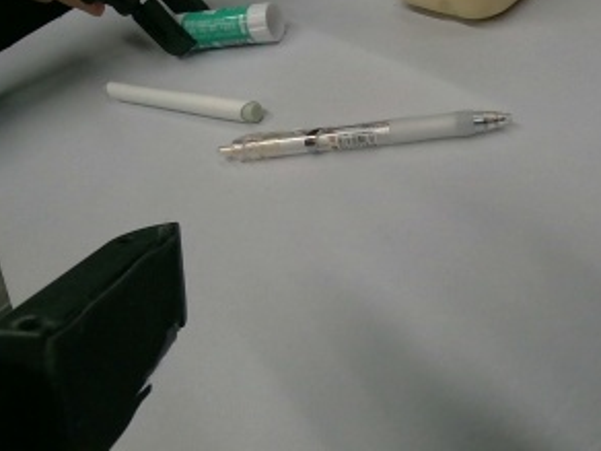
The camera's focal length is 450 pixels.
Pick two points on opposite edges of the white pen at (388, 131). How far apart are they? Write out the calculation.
Actual size ~ 14.6 cm
Endpoints: (221, 150), (511, 118)
Apparent size = sqrt((511 - 221)**2 + (150 - 118)**2) = 292 px
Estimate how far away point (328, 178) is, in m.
0.213
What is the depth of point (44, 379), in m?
0.055
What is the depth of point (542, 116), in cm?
19.6
